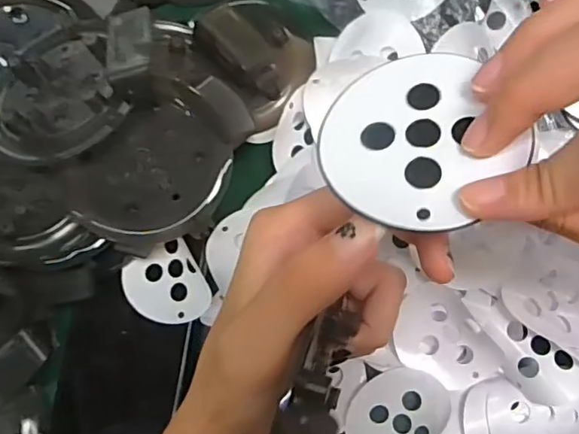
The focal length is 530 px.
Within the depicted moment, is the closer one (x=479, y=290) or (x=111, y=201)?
(x=479, y=290)

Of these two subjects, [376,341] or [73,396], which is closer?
[376,341]

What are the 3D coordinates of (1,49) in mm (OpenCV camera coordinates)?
(-152, -90, 327)

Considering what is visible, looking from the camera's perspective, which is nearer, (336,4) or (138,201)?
(138,201)

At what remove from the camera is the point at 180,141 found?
0.30m

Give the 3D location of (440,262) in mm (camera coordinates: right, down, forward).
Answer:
(55, 16, 181)

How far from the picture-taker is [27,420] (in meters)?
0.32

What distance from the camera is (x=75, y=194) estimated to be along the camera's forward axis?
11.92 inches

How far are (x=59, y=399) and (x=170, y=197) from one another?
13.5 centimetres

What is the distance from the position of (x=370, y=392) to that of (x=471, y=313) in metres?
0.07

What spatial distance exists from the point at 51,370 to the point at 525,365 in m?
0.26

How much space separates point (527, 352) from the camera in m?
0.25

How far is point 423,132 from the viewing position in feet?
0.51

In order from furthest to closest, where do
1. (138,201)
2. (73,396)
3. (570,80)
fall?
(73,396), (138,201), (570,80)

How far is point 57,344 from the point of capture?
326 millimetres

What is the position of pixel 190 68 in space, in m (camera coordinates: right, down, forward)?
(-0.053, -0.085, 0.327)

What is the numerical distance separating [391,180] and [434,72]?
0.04m

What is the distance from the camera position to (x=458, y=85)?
15.9cm

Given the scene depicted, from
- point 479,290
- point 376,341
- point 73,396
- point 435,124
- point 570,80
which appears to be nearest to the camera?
point 570,80

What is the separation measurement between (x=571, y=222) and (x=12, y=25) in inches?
12.44

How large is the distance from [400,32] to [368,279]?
0.514 ft

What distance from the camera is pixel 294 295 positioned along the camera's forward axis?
150mm

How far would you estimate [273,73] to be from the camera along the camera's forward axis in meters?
0.34
